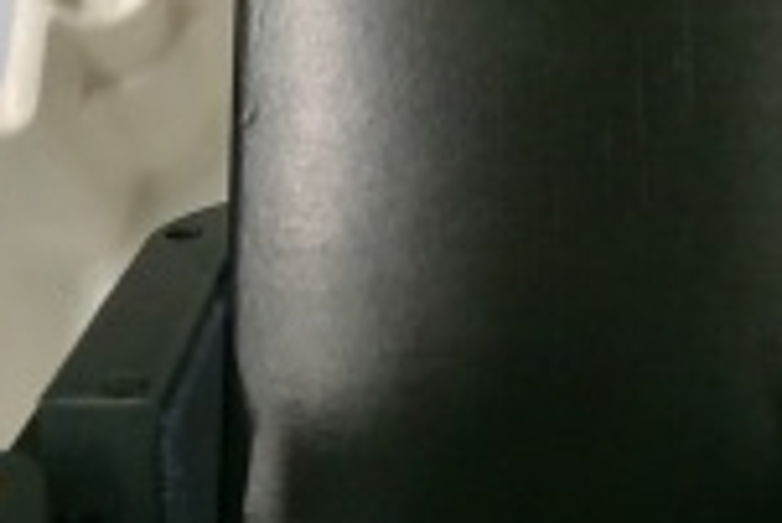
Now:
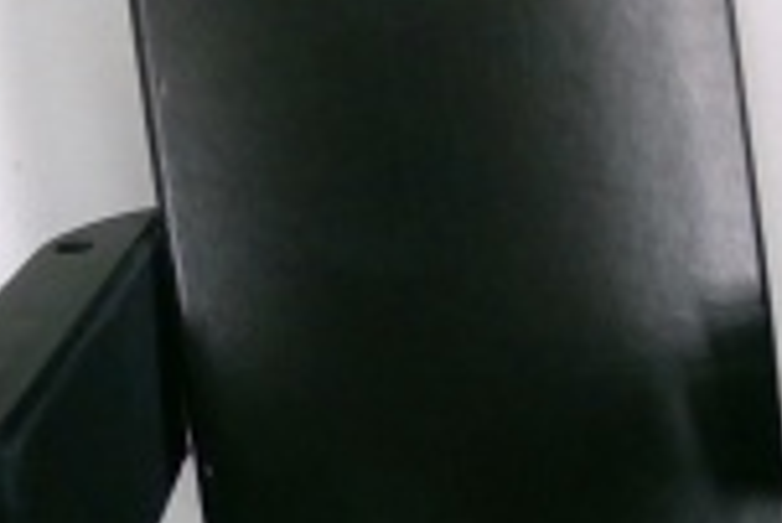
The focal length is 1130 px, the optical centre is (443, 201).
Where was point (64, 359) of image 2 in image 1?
on the gripper
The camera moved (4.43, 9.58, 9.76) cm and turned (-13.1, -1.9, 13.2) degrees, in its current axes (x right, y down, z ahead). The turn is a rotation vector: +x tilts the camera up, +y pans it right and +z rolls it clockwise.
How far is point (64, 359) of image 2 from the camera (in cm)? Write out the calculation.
Match in image 1: it moves with the camera, so can't triangulate
Depth ≈ 6.8 cm
